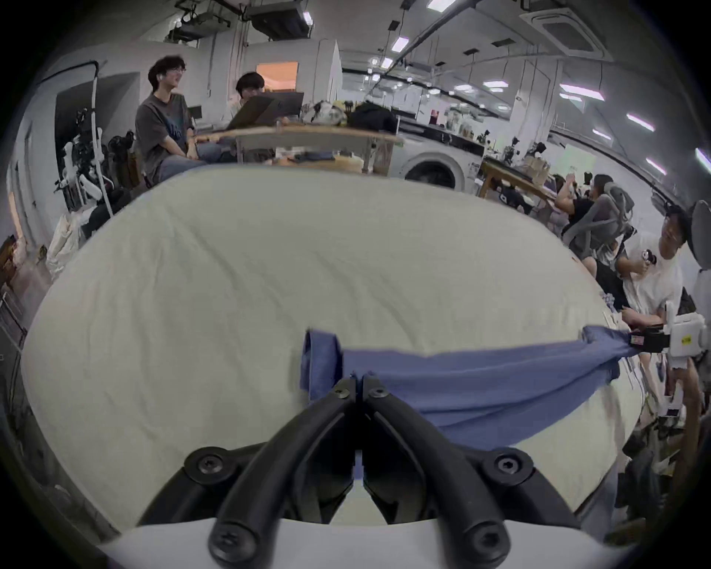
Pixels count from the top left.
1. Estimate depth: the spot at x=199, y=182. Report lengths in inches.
21.9 inches
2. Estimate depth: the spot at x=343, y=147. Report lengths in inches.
39.6 inches
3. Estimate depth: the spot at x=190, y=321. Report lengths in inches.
8.1 inches
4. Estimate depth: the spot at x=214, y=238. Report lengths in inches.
12.9 inches
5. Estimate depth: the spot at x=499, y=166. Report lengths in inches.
41.4 inches
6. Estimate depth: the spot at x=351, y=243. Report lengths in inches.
14.9 inches
